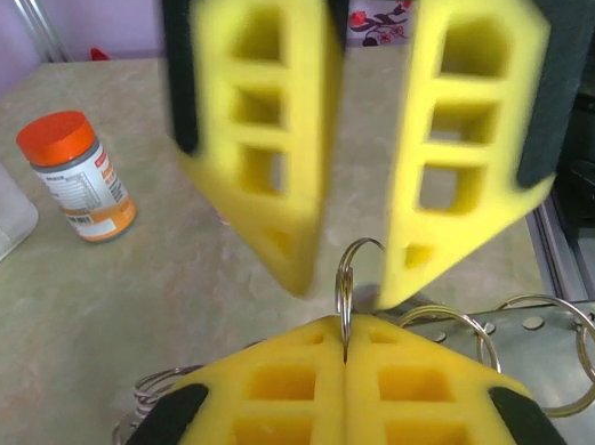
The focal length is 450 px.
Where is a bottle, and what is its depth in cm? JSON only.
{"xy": [62, 148], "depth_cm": 34.0}
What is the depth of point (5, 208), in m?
0.391
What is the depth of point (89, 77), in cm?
68.4
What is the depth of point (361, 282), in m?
0.335
